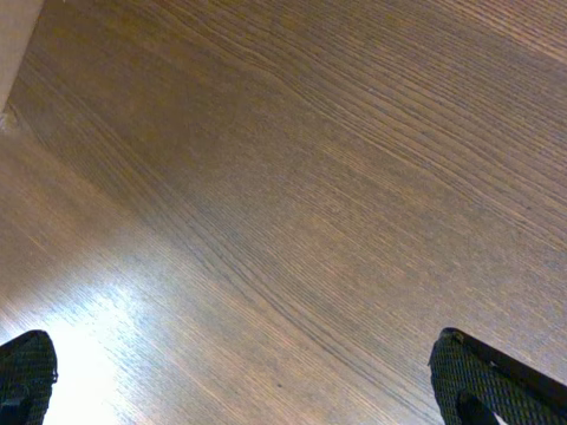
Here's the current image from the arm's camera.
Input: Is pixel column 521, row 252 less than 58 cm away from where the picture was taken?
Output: Yes
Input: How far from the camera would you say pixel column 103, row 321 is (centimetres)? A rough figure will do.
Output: Roughly 39 cm.
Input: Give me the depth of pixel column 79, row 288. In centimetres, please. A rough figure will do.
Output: 39 cm from the camera.
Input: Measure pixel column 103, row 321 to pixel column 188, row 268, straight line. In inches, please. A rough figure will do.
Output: Somewhere around 5 in.
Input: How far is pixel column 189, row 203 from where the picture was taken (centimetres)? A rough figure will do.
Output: About 35 cm from the camera.
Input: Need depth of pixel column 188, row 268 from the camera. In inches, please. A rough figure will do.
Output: Roughly 14 in.
